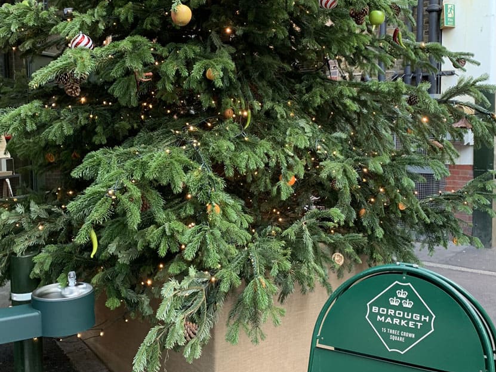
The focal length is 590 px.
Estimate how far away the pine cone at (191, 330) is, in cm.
320.5
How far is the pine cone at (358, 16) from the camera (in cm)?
383.9
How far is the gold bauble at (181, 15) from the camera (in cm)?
316.6
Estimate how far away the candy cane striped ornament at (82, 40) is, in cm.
331.8
